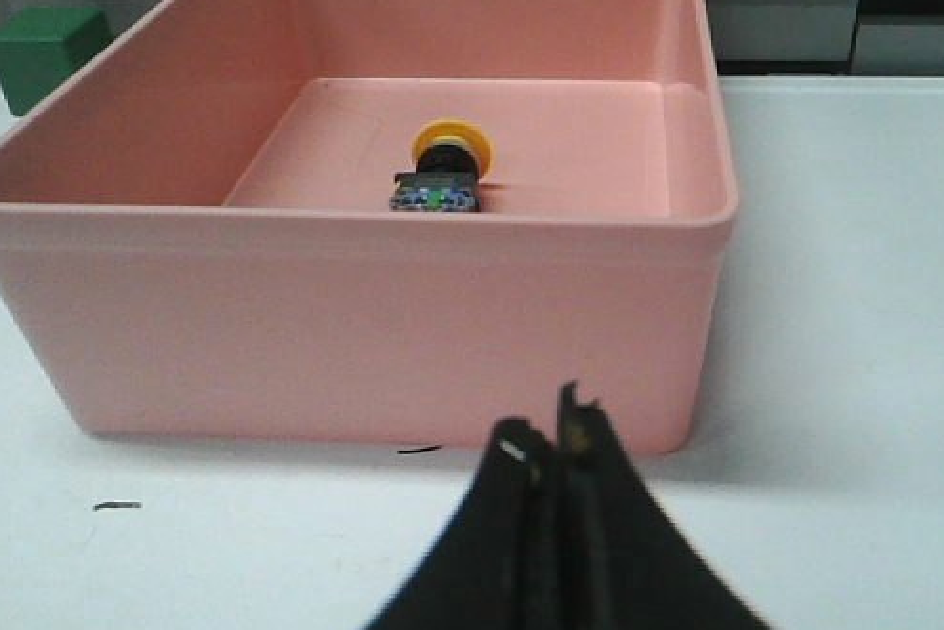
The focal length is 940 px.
* **left or right the button located at (443, 167):** Left
* **the pink bin located at (369, 308) lateral side:** Left
